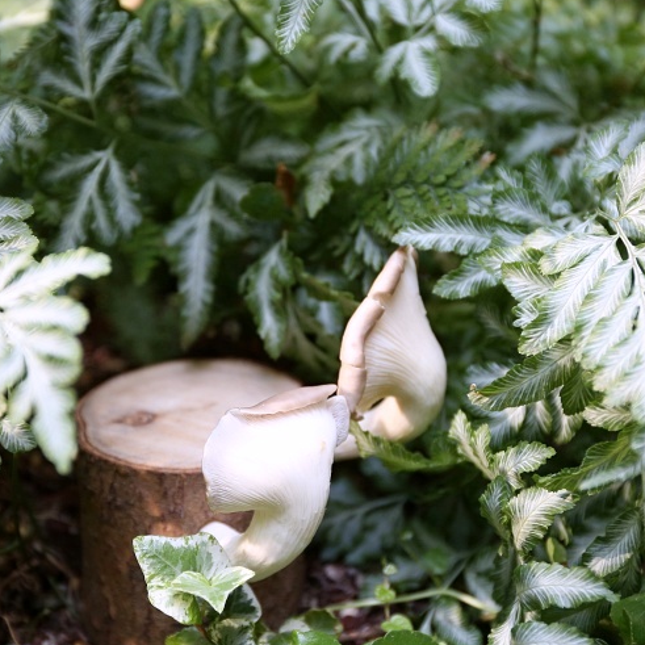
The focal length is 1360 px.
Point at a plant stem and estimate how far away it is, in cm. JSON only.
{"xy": [231, 4], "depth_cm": 66.0}
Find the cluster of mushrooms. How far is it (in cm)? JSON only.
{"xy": [319, 419], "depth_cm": 55.2}
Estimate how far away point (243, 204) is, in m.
0.67
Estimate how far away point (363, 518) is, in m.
0.69
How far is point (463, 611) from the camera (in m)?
0.64
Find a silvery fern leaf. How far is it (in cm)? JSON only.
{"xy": [636, 276], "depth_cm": 51.6}
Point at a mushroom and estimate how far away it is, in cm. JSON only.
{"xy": [392, 359], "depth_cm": 57.9}
